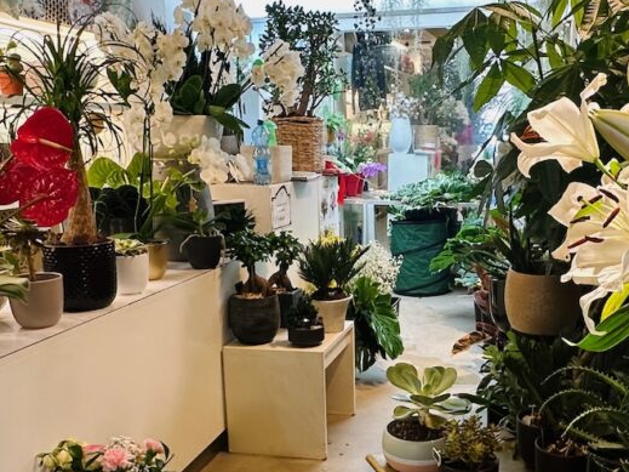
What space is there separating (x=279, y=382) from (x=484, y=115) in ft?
15.2

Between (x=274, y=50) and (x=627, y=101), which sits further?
(x=274, y=50)

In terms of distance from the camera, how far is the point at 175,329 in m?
2.49

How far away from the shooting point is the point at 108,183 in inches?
106

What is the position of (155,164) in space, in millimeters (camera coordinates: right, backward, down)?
(-596, -2765, -263)

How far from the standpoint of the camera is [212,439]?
2.80 metres

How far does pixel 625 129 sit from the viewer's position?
16.8 inches

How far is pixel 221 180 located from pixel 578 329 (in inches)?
61.2

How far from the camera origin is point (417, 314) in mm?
5342

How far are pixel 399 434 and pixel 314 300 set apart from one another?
1.54 metres

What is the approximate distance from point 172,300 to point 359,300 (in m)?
1.34

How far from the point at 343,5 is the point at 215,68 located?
335cm

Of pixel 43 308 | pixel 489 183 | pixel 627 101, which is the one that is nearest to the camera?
pixel 627 101

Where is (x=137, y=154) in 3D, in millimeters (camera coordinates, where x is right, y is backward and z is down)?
(-627, -2616, -282)

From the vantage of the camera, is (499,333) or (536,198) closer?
(536,198)

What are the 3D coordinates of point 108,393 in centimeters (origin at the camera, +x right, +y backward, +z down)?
(-61, -209, 47)

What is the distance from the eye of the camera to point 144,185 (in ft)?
8.61

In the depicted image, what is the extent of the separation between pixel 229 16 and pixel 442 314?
3.34 m

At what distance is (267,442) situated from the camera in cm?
290

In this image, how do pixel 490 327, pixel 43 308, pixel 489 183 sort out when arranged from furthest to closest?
pixel 490 327, pixel 43 308, pixel 489 183

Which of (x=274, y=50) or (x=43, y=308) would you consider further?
(x=274, y=50)

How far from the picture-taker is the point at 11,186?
1.51 metres

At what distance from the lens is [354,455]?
288cm
